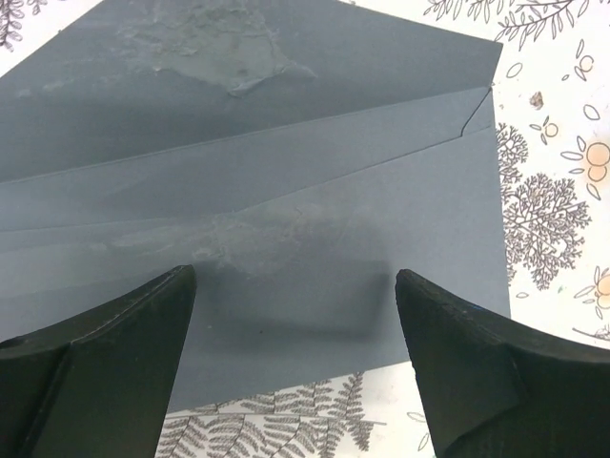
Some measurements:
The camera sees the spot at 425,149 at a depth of 151 mm.
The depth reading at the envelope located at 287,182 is 150 mm.
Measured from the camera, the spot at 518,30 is 145 mm away.
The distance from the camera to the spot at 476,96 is 149 mm.
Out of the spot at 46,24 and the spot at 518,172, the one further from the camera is the spot at 518,172.
